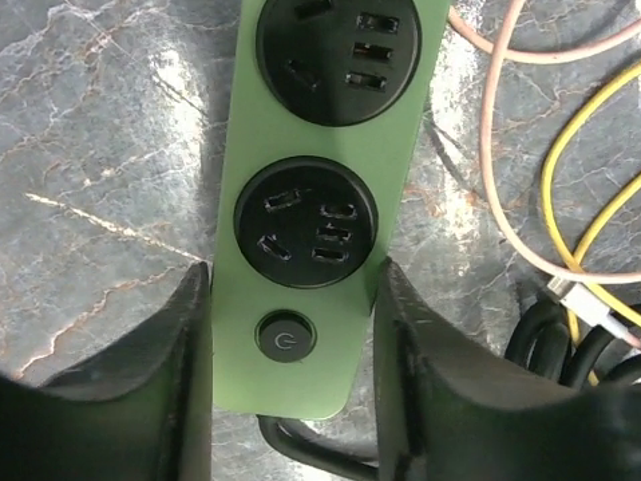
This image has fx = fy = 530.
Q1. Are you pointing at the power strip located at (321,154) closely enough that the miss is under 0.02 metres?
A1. no

